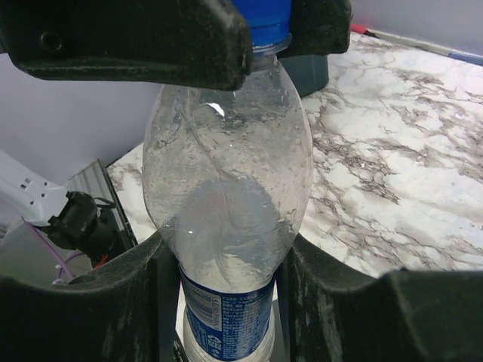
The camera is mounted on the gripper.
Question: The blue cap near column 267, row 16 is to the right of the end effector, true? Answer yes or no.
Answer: yes

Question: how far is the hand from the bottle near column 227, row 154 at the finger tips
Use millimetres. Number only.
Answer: 76

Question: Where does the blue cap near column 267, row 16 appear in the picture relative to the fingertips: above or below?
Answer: above

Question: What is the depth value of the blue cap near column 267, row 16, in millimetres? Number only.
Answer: 70

